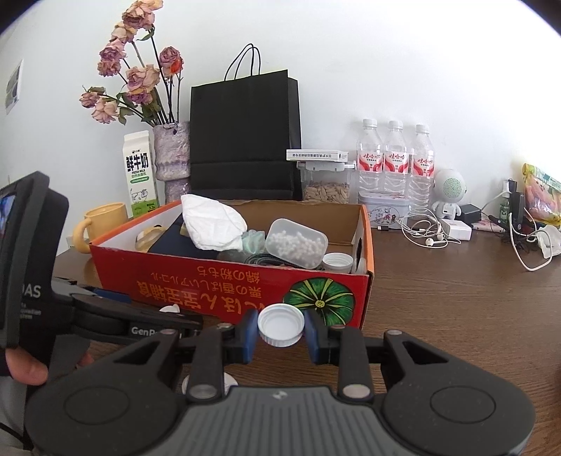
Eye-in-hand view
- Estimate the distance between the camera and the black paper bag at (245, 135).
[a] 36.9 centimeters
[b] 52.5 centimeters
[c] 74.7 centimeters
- [b] 52.5 centimeters
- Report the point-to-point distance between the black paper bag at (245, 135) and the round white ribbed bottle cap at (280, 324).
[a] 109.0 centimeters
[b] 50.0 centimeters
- [b] 50.0 centimeters
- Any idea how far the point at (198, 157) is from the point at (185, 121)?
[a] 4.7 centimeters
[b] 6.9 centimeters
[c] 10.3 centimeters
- [c] 10.3 centimeters
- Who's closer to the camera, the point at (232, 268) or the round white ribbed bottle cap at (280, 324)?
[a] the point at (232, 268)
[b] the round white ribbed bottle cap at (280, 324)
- [b] the round white ribbed bottle cap at (280, 324)
